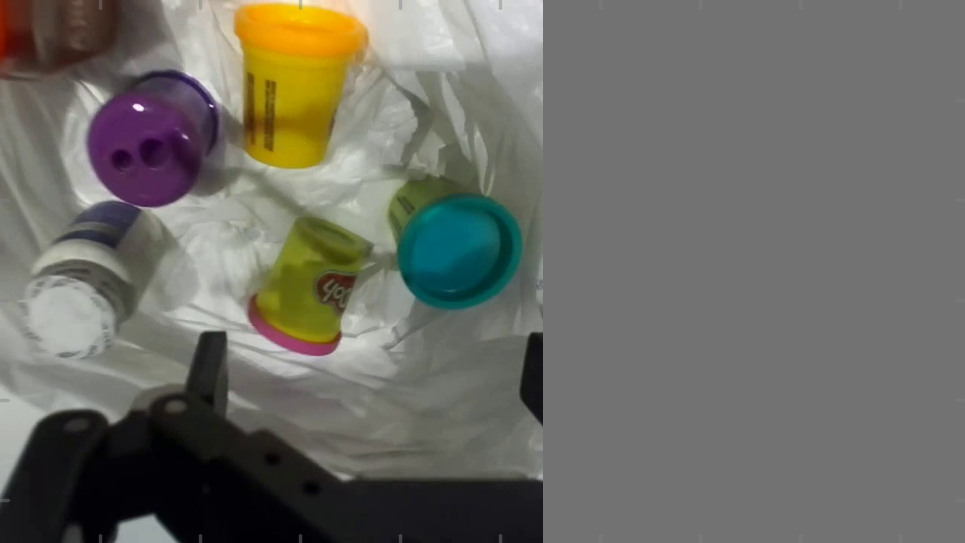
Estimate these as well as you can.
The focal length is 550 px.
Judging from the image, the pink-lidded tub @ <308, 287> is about 7 cm long.
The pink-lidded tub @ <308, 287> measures 4 cm across.
